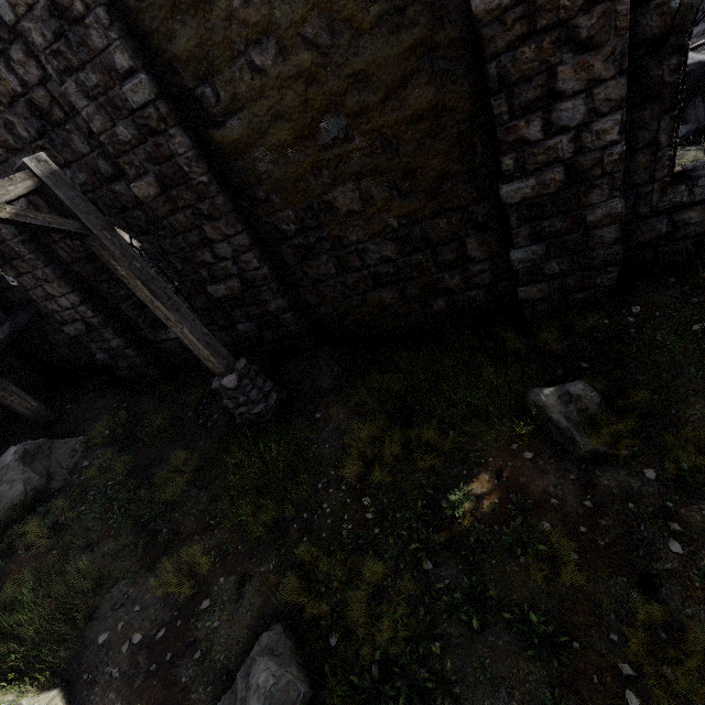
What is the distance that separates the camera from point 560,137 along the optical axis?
4.16 meters

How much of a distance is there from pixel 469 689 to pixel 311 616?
69.7 inches

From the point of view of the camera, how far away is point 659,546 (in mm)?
3496

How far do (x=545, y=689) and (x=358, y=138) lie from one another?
252 inches

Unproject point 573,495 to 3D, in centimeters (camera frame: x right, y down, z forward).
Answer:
(256, 166, 409)

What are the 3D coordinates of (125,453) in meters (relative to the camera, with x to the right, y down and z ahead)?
(-4.48, 1.98, 6.94)

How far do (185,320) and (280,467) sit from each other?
104 inches

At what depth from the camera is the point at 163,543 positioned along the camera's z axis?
548cm

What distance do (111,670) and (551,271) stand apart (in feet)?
25.1

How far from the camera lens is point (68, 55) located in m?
4.62

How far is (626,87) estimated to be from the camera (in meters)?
3.78

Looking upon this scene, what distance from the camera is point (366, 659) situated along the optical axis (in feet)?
11.5

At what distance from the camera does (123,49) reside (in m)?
4.46

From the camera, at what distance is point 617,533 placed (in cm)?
369

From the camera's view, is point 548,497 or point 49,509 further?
point 49,509

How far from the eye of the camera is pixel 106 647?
170 inches

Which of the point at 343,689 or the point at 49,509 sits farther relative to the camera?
the point at 49,509

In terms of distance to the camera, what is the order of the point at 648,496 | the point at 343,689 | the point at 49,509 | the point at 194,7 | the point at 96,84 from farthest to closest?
the point at 49,509
the point at 96,84
the point at 194,7
the point at 648,496
the point at 343,689

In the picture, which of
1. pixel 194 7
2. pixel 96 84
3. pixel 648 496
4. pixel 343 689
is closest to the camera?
pixel 343 689

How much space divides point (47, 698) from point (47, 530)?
298 cm

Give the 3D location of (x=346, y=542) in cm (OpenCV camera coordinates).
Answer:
(-8, 241, 448)

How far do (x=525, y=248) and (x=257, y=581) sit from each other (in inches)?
233

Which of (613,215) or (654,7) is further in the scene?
(613,215)
